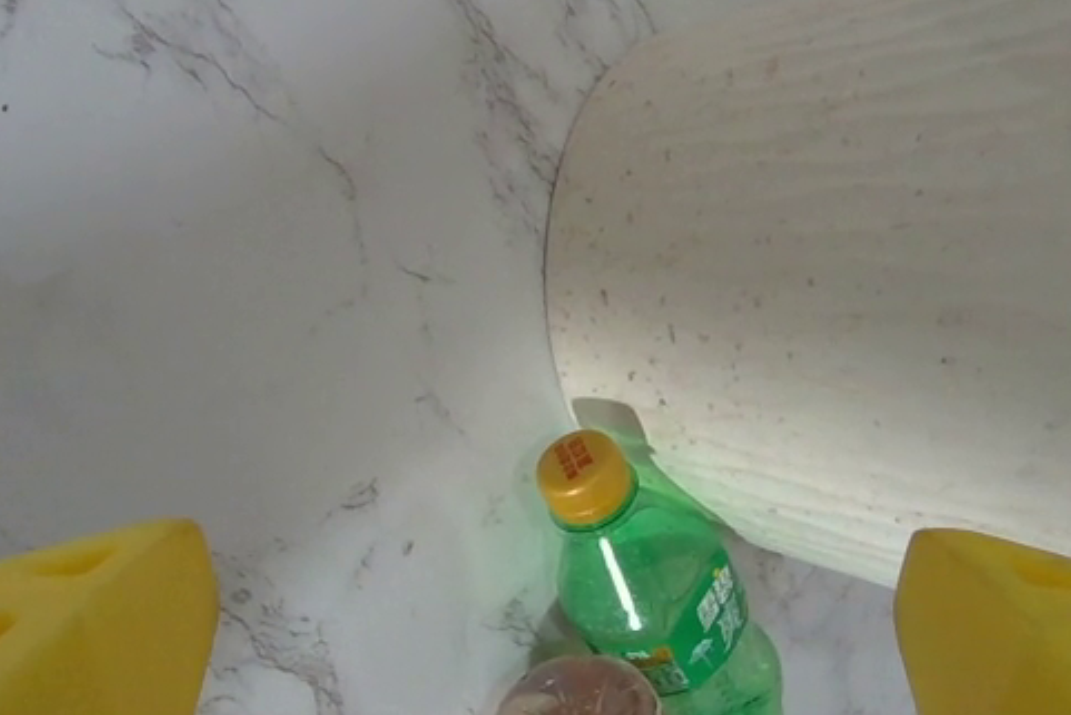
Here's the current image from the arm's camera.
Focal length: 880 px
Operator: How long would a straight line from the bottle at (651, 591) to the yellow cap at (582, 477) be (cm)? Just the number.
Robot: 5.0
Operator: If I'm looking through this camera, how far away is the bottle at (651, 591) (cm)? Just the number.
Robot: 29.8
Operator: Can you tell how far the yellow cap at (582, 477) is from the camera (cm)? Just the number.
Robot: 28.4
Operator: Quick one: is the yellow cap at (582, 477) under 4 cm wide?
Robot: Yep
